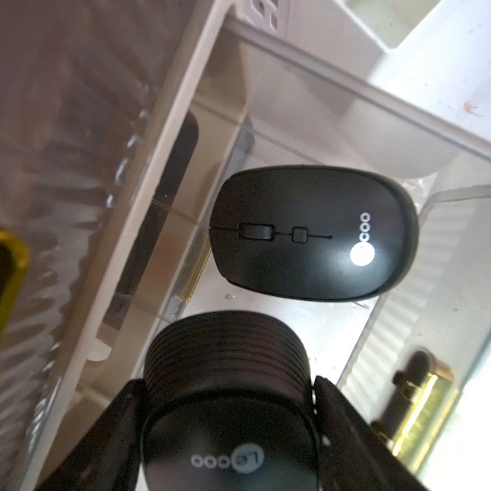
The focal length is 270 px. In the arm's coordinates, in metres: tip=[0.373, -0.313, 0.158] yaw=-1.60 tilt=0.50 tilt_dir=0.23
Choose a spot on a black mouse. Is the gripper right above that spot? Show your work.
Black mouse: pixel (314, 232)
Where the gripper would land: (227, 396)
Offset right in the picture ~ 0.035 m
Offset up in the picture ~ 0.054 m
Picture right, in the arm's axes = (cos(yaw), sin(yaw)) = (cos(-1.60), sin(-1.60)) = (-0.029, -1.000)
Picture up, in the arm's axes = (-sin(yaw), cos(yaw)) = (1.000, -0.029)
Move = offset right * picture right + offset up * picture up = 0.035 * (-0.029, -1.000) + 0.054 * (1.000, -0.029) = (0.053, -0.037) m
New position = tip + move = (0.373, -0.313) + (0.053, -0.037) = (0.426, -0.350) m
Length of the move = sqrt(0.053**2 + (-0.037)**2) = 0.065 m
Lined up (within 0.02 m)? 0.065 >= 0.02, so no
